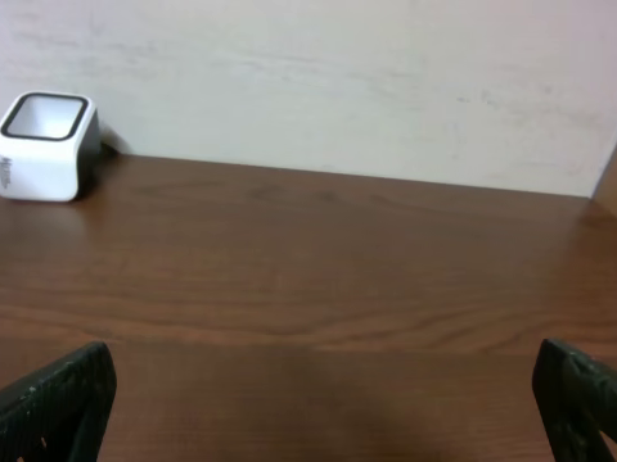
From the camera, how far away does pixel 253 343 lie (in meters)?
0.318

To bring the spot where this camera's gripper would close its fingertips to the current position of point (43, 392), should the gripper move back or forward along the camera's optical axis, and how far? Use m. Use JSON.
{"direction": "back", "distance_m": 0.021}

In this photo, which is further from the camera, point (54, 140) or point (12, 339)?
point (54, 140)

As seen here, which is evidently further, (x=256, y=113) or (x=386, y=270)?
(x=256, y=113)

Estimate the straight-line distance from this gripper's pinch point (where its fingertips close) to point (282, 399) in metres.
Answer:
0.201

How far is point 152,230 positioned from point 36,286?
118 mm

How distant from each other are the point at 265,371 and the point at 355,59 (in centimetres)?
40.8

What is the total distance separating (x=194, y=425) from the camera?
25.7 cm

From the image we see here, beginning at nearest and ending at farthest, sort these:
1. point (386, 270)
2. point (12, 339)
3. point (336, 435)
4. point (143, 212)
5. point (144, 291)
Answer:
point (336, 435) → point (12, 339) → point (144, 291) → point (386, 270) → point (143, 212)

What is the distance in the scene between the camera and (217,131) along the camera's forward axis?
0.576 metres

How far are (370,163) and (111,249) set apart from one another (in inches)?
14.38

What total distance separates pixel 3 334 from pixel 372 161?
46.9 centimetres

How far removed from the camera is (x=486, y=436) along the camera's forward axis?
270mm

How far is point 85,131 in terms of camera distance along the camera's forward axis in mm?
460

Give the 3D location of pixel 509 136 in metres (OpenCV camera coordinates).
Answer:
(0.290, -0.136, 0.590)

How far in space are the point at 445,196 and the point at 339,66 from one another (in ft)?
0.755

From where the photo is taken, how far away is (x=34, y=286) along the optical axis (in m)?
0.344

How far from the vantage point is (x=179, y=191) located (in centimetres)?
51.0

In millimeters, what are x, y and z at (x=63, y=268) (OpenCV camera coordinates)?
(-213, 33, 366)

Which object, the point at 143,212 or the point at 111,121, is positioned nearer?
the point at 143,212

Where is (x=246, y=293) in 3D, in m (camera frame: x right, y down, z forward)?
(-0.054, 0.054, 0.367)

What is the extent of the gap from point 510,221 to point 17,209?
0.581 metres

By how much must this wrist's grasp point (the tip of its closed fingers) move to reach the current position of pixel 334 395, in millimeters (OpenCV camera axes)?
(16, 79, 191)

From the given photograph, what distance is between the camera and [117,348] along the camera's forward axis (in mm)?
300

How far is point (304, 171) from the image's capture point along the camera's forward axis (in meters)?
0.602

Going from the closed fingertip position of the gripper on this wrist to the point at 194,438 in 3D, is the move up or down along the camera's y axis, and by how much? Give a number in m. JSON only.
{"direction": "down", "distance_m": 0.089}

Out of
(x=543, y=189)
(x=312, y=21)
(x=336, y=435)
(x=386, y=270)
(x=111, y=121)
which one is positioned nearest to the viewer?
(x=336, y=435)
